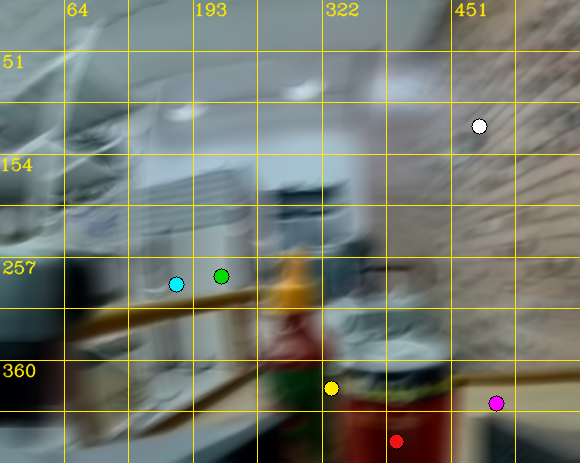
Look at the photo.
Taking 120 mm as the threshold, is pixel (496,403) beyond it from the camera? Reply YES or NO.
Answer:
YES.
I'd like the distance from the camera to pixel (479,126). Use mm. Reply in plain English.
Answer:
I'd say 933 mm.
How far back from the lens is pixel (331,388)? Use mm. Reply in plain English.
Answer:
About 161 mm.
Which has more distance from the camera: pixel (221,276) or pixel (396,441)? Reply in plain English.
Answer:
That would be pixel (221,276).
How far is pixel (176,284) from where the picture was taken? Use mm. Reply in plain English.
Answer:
Its depth is about 2454 mm.
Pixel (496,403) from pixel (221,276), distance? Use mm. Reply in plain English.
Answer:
Approximately 2293 mm.
